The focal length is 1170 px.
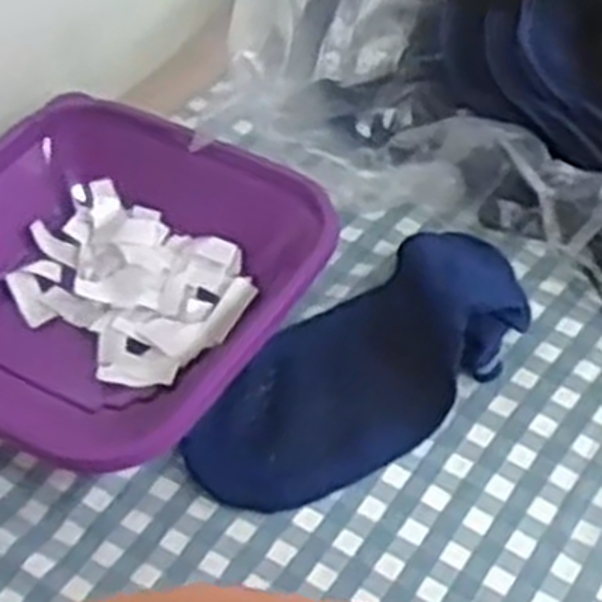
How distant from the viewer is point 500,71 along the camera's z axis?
0.568 meters

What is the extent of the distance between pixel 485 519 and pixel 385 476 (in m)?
0.046

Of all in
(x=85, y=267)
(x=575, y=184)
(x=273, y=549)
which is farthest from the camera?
(x=85, y=267)

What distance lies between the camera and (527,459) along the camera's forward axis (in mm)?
489

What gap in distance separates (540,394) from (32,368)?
237mm

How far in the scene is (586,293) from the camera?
1.788 feet

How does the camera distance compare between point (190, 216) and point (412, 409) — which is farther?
point (190, 216)

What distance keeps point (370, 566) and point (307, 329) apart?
12.9 centimetres

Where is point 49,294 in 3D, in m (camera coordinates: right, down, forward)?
(-0.122, -0.003, 0.576)

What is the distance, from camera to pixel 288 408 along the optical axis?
0.523m

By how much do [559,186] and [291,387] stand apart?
0.500 ft

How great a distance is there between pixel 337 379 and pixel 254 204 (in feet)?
0.336

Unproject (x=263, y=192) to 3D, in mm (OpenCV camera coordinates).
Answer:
(-18, -52, 570)

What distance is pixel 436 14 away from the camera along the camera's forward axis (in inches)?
23.54

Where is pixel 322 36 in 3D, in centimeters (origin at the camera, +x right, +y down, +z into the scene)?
(1.0, -12.5, 56.5)

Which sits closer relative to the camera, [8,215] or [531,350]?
[531,350]

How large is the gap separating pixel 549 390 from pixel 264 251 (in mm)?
152

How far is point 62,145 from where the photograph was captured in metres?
0.608

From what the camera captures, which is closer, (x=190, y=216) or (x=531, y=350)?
(x=531, y=350)

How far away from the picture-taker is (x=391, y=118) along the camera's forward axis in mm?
604

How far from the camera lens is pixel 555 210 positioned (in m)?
0.533

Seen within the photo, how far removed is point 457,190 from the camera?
1.931 feet

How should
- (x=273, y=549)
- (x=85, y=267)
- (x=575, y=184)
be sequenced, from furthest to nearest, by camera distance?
(x=85, y=267)
(x=575, y=184)
(x=273, y=549)
